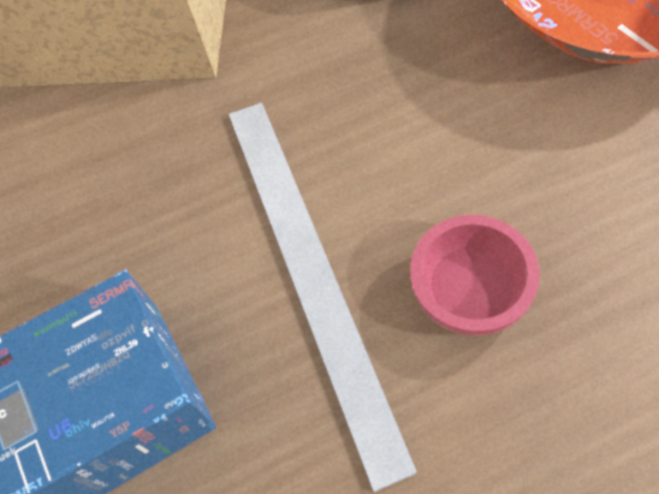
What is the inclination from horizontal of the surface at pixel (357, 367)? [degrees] 0
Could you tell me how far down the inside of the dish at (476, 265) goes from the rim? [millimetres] 14
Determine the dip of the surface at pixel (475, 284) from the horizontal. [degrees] 0
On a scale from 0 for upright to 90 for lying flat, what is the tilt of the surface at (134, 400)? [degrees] 90
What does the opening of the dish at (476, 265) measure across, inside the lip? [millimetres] 43
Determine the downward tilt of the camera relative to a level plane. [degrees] 62
